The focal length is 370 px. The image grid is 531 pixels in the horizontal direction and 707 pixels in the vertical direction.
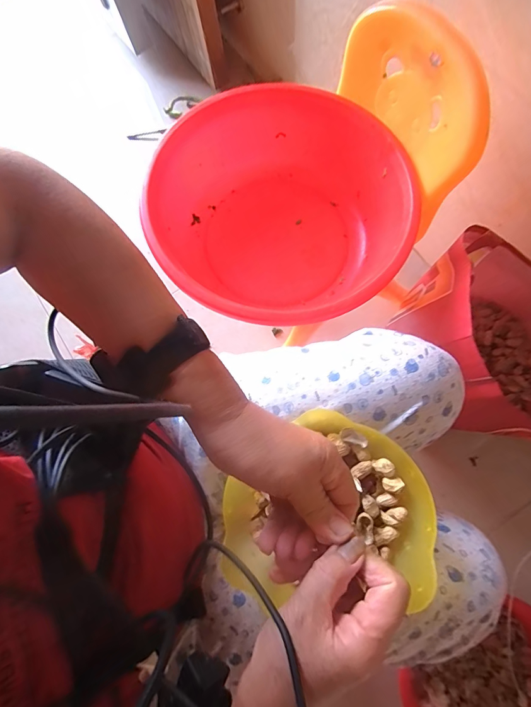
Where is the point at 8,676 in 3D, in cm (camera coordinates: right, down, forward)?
(-14.5, 18.2, 20.9)

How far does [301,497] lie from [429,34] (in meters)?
0.519

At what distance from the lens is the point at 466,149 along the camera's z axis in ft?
1.414

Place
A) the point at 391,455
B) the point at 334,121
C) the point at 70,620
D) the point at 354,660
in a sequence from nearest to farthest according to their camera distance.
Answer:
the point at 354,660, the point at 70,620, the point at 391,455, the point at 334,121

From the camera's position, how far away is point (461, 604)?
1.063 feet

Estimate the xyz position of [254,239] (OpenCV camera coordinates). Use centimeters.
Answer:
(-1.8, -18.3, 59.7)

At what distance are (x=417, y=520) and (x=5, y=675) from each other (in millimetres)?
300

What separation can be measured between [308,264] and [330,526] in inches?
16.65

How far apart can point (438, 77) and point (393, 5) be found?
9.9 cm

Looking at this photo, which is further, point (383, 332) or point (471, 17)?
point (471, 17)

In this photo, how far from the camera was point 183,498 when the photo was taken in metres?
0.353

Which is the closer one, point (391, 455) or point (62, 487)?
point (62, 487)

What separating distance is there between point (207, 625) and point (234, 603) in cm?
3.1

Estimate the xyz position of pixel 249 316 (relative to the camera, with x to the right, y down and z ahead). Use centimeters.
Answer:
(-1.9, -4.5, 44.1)

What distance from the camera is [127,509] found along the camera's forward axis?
12.43 inches

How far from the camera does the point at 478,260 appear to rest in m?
0.548

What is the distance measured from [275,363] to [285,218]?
0.310 metres

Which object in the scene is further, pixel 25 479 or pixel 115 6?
pixel 115 6

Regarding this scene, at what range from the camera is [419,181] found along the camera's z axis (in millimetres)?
501

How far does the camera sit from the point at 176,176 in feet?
1.799

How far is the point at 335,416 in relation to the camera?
0.347m

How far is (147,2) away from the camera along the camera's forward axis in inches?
34.67

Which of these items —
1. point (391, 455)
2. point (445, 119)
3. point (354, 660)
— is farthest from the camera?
point (445, 119)
